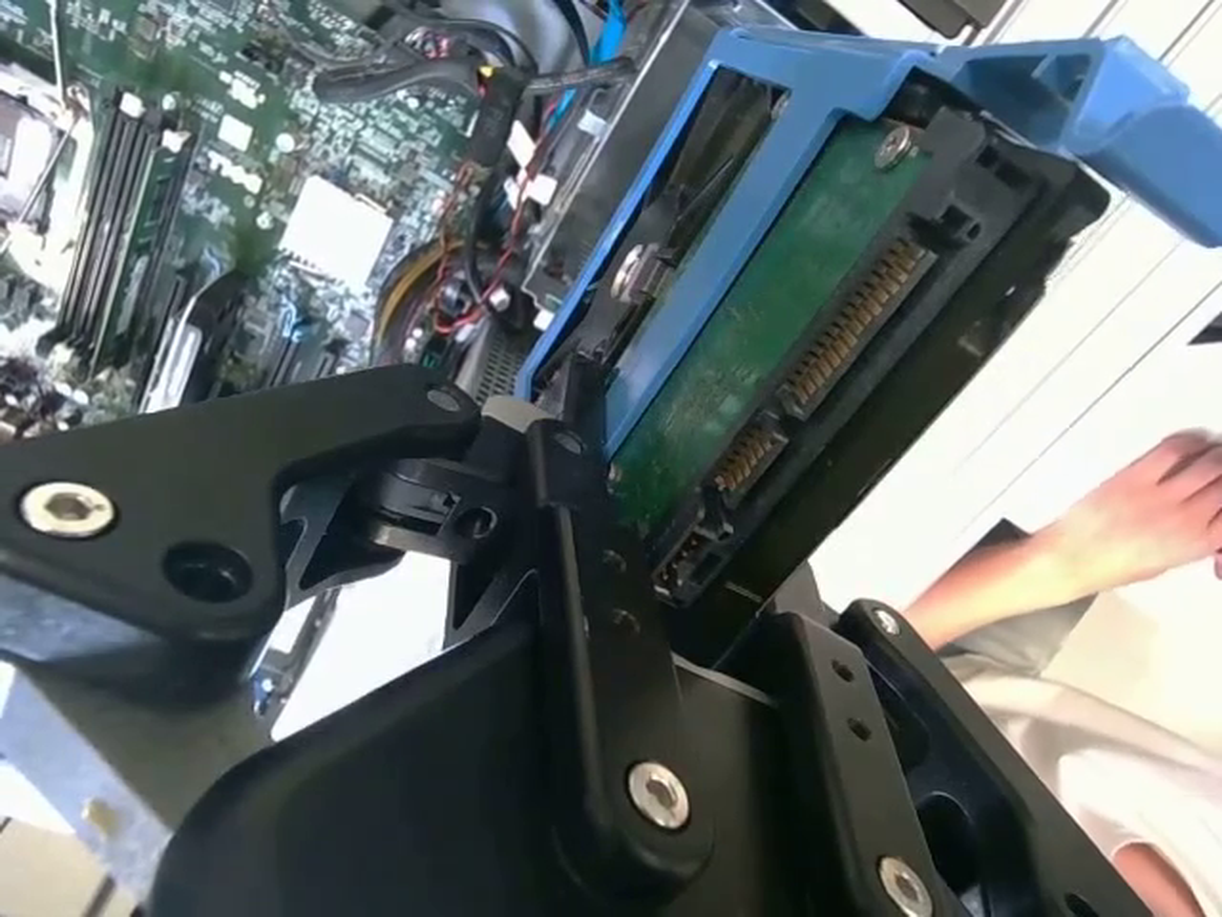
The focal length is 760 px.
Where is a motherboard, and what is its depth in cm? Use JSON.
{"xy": [231, 211], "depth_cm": 37.8}
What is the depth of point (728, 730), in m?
0.088
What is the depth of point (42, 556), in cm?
6.0
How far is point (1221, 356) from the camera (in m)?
0.476
